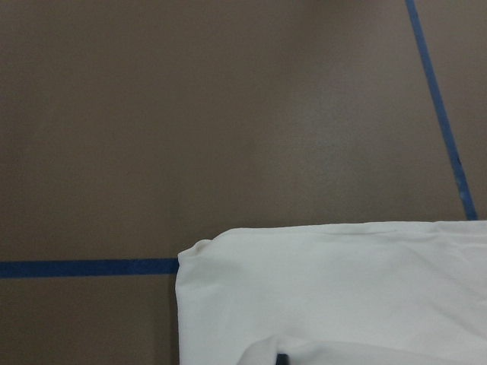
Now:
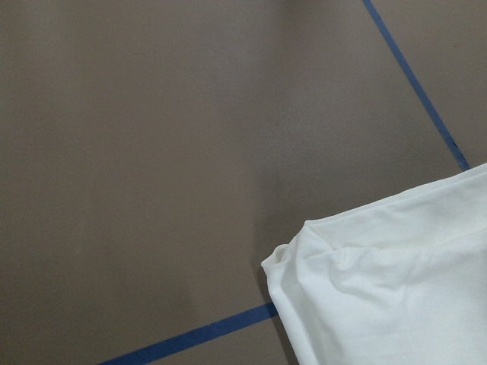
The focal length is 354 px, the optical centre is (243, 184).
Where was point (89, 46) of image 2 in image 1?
out of view
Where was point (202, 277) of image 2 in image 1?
[138, 224]
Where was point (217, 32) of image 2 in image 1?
out of view
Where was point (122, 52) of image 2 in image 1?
out of view
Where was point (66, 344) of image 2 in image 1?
out of view
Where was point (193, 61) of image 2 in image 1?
out of view
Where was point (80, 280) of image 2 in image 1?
out of view
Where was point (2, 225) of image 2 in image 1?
out of view
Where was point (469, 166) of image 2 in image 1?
out of view
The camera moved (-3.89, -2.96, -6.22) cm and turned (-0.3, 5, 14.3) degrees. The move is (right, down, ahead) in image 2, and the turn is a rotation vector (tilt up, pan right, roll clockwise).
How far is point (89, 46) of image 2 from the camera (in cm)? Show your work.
Same point in image 1: out of view, so can't triangulate
Estimated depth ≈ 31.3 cm
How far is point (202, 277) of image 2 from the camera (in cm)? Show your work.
Same point in image 1: (138, 224)
Lens distortion: small
Corrected for the turn = (138, 224) rotated by (0.3, -5, -14.3) degrees = (117, 253)
Shift in x = 117 - 202 = -85 px
Pixels from centre = 117 - 243 = -126 px
Depth = (focal length * move right - pixels from centre * move ahead) / shift = (354 * (-3.89) - (-126) * (-6.22)) / (-85) = (-1377.06 - 783.72) / (-85) = -2160.78 / (-85) = 25.4 cm
